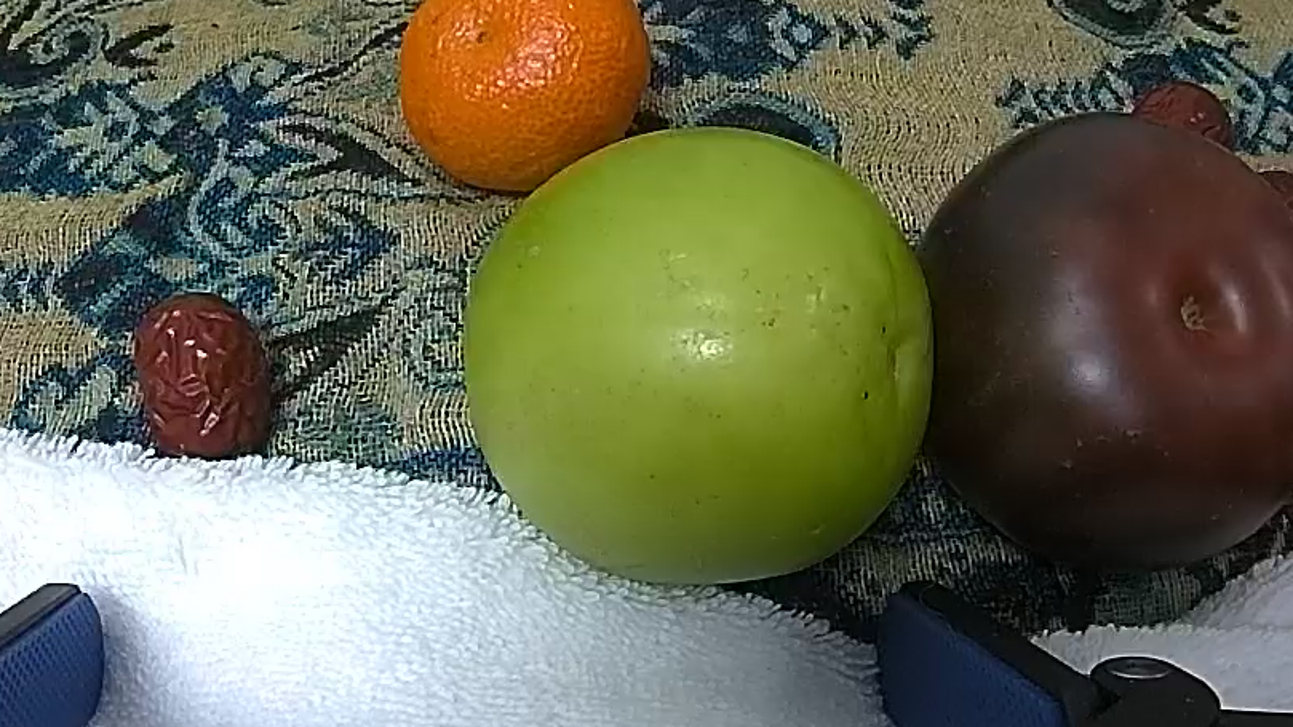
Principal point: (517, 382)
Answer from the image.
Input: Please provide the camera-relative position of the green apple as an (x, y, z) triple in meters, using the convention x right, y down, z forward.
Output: 0.021, 0.004, 0.129
